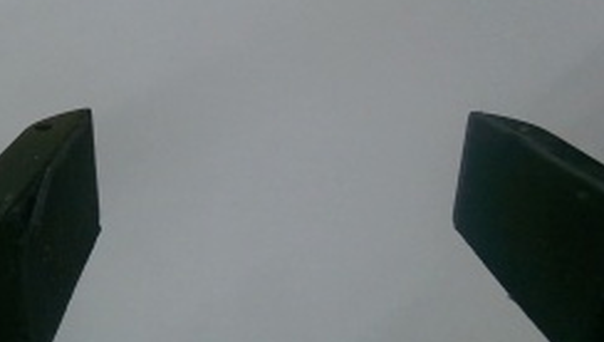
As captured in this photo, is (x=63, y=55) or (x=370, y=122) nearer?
(x=63, y=55)

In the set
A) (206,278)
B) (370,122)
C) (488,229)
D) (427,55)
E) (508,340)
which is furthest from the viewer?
(427,55)

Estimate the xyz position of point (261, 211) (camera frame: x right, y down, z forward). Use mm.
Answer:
(-20, 20, 262)

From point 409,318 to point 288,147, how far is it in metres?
0.10

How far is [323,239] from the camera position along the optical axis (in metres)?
0.27

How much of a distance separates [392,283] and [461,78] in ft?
0.50

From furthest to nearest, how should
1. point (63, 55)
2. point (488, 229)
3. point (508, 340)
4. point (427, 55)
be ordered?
point (427, 55), point (508, 340), point (63, 55), point (488, 229)

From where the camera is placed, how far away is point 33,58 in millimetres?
253

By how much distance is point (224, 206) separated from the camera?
25.6 cm

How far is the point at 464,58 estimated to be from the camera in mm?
365

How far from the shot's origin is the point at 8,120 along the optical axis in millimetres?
235

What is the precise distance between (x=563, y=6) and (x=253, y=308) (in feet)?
1.12

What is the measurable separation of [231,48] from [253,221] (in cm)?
10.4

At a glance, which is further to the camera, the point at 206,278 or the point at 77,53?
the point at 77,53

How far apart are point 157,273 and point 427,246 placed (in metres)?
0.14

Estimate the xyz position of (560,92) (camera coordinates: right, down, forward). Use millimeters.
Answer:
(170, -53, 382)

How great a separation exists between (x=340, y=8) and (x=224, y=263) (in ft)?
0.61

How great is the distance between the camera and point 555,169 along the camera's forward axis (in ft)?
0.27

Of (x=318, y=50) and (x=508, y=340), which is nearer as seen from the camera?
(x=508, y=340)

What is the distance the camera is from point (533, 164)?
3.45 inches

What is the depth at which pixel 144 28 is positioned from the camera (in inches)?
11.20

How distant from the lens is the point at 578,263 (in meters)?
0.08

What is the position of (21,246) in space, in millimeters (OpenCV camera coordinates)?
(-35, 10, 64)
